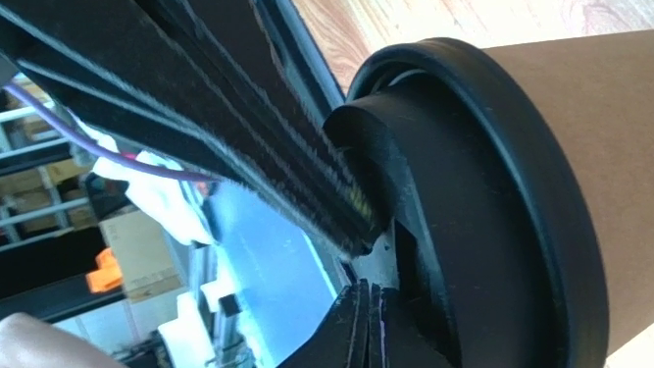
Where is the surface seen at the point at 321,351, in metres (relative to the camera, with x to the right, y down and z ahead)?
(-0.001, 0.027, 0.099)

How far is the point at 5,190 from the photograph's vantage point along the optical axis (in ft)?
15.730

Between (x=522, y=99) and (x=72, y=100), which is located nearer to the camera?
(x=522, y=99)

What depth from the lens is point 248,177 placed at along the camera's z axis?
0.138m

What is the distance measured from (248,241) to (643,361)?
0.532 meters

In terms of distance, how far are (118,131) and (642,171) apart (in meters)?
0.115

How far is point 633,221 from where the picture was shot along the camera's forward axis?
0.114 meters

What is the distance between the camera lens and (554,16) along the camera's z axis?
8.41 inches

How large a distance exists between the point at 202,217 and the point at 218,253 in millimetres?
68

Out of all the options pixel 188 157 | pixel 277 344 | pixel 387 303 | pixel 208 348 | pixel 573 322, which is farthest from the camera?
pixel 208 348

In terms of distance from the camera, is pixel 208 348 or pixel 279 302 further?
pixel 208 348

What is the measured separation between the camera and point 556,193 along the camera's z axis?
0.106 metres

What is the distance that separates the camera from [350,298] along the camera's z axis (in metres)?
0.131

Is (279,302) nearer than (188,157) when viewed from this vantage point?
No

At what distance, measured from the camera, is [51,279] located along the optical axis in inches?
184.65

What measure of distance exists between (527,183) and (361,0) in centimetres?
24.8

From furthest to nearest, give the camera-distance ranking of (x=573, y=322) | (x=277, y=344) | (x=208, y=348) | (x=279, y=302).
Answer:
(x=208, y=348), (x=277, y=344), (x=279, y=302), (x=573, y=322)

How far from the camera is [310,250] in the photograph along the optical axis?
0.522m

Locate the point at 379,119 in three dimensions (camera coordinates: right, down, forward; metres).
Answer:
(0.010, -0.012, 0.121)

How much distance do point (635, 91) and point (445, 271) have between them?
0.189 ft

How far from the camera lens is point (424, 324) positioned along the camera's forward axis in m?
0.124

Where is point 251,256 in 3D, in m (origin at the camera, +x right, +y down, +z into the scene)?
(-0.084, 0.083, 0.722)

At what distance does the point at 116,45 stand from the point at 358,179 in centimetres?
5.4
